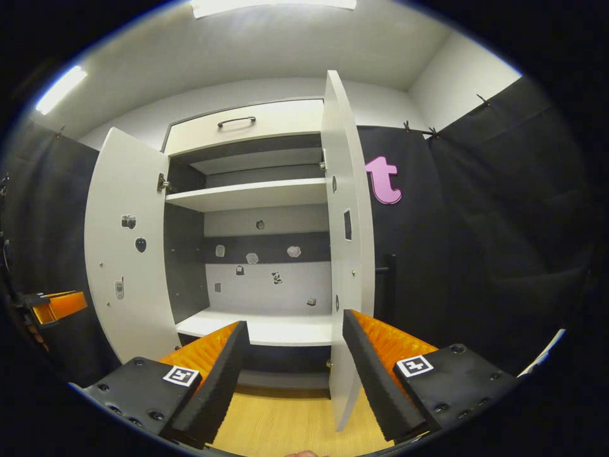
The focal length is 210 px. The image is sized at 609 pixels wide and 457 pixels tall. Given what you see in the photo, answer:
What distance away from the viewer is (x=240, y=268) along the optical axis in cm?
79.0

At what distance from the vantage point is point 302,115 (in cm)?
51.9

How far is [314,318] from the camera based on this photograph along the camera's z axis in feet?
2.123

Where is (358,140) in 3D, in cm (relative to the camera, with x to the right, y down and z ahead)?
(6.9, -12.4, 22.5)

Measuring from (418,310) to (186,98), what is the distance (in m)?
2.719

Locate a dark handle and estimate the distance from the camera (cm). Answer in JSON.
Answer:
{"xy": [236, 120], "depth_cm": 52.5}

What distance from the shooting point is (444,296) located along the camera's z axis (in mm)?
855

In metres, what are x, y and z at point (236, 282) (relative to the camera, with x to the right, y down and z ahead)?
(-0.281, 0.253, 0.784)

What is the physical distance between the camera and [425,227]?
3.064 feet

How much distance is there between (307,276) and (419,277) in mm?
603

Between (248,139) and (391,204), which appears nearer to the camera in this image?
(248,139)

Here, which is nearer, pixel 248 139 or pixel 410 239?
pixel 248 139

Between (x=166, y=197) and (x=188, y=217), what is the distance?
17.5 cm

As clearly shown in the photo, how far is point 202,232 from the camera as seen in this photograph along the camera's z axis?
787 millimetres

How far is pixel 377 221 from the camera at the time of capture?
0.971 meters

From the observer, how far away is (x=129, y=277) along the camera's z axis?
322 mm

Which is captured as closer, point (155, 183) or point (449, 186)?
point (155, 183)

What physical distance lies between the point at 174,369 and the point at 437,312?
3.960 ft
